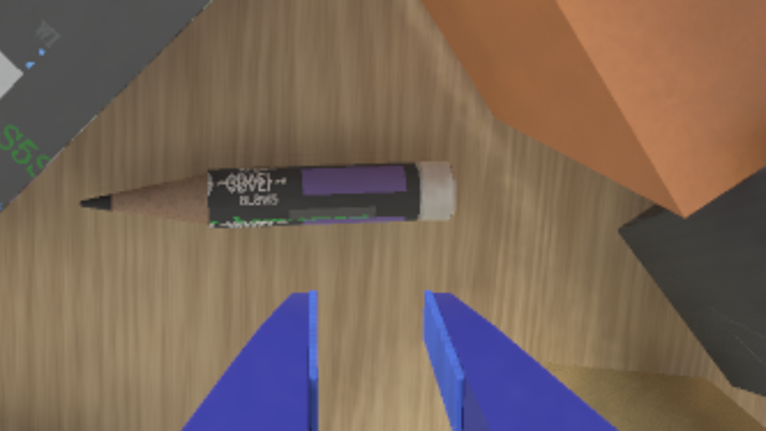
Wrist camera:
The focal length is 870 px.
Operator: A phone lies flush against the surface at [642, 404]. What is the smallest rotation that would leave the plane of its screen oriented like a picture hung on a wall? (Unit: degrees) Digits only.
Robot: 0
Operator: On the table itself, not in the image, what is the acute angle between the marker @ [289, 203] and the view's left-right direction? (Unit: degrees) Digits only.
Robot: 0
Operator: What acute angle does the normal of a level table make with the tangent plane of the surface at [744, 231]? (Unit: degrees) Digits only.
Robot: 0
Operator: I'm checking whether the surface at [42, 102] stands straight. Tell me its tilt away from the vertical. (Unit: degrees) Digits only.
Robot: 90
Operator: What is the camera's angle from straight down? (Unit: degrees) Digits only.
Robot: 17
